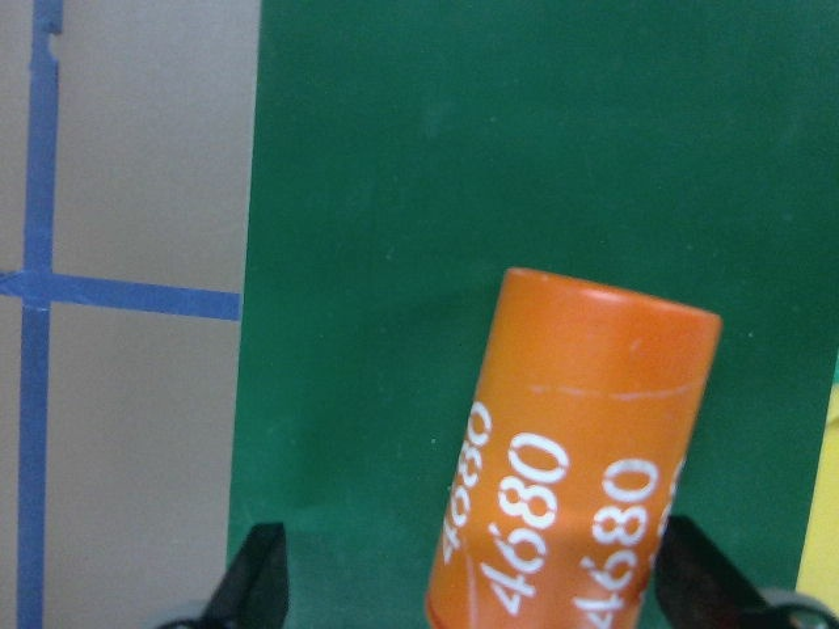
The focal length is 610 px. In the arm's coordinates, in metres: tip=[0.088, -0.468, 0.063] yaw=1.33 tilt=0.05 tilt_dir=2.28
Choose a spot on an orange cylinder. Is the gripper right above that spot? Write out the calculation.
Orange cylinder: pixel (593, 379)
Spot straight below the gripper: (467, 534)
Gap right in the picture ≈ 0.021 m
Gap up in the picture ≈ 0.048 m
Picture right, in the arm's axes = (cos(yaw), sin(yaw)) = (cos(1.33), sin(1.33)) = (0.238, 0.971)
Picture up, in the arm's axes = (-sin(yaw), cos(yaw)) = (-0.971, 0.238)
Move = gap right × picture right + gap up × picture up = 0.021 × (0.238, 0.971) + 0.048 × (-0.971, 0.238) = (-0.042, 0.032) m
Goal = tip + move = (0.088, -0.468) + (-0.042, 0.032) = (0.046, -0.436) m
Length of the move = √((-0.042)² + 0.032²) = 0.053 m
Lined up (within 0.02 m)? 0.053 ≥ 0.02, so no
